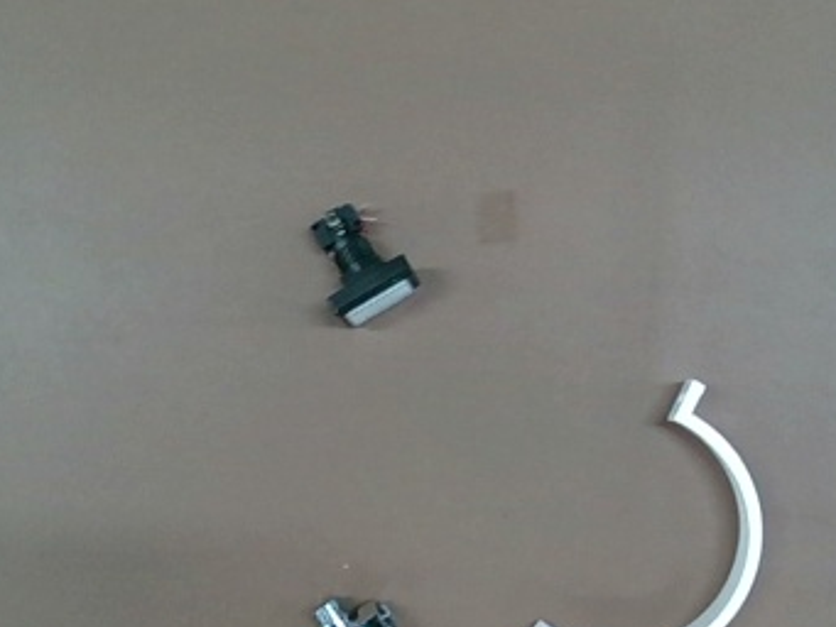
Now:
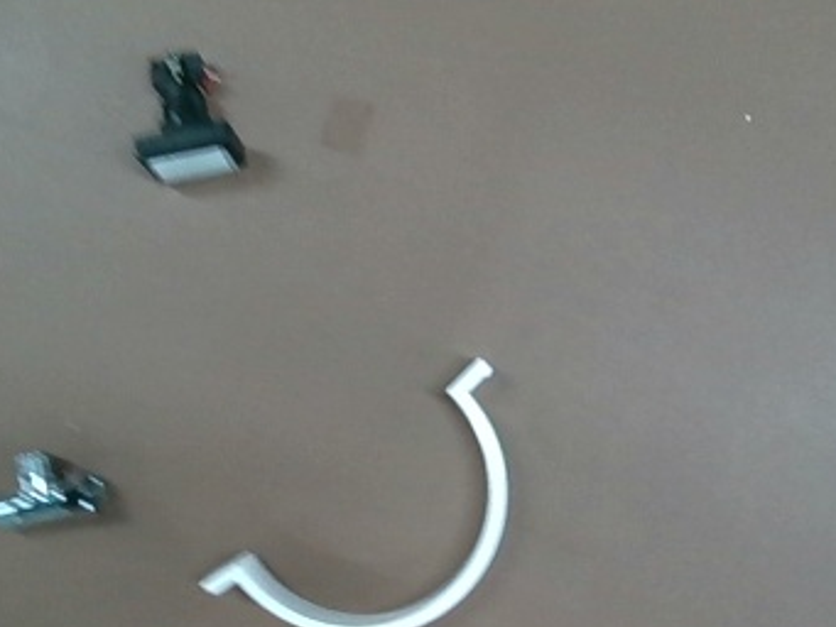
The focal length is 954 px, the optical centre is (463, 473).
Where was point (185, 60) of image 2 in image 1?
[339, 213]
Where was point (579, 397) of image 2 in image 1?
[784, 381]
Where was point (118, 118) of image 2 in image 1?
[299, 285]
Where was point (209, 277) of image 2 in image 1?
[422, 394]
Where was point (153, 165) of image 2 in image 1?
[348, 315]
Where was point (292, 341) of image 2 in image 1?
[514, 423]
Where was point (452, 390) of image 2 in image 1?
[675, 416]
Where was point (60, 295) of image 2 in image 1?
[297, 456]
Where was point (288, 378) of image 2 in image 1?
[521, 457]
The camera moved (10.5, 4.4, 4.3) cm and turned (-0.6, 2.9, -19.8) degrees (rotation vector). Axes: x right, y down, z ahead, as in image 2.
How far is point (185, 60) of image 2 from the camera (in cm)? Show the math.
Same point in image 1: (339, 213)
Lens distortion: small
Corrected for the turn = (339, 213) rotated by (0.6, -2.9, 19.8) degrees = (388, 166)
Disparity in x = 388 - 185 = 203 px
Pixels from centre = 388 - 463 = -75 px
Depth = (focal length × move right - pixels from centre × move ahead) / disparity = (954 × 10.5 - (-75) × 4.3) / 203 = (10017 - (-322.5)) / 203 = 10339.5 / 203 = 50.9 cm
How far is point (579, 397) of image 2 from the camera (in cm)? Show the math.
Same point in image 1: (784, 381)
Lens distortion: small
Corrected for the turn = (784, 381) rotated by (0.6, -2.9, 19.8) degrees = (746, 477)
Disparity in x = 746 - 579 = 167 px
Pixels from centre = 746 - 463 = 283 px
Depth = (focal length × move right - pixels from centre × move ahead) / disparity = (954 × 10.5 - 283 × 4.3) / 167 = (10017 - 1216.9) / 167 = 8800.1 / 167 = 52.7 cm
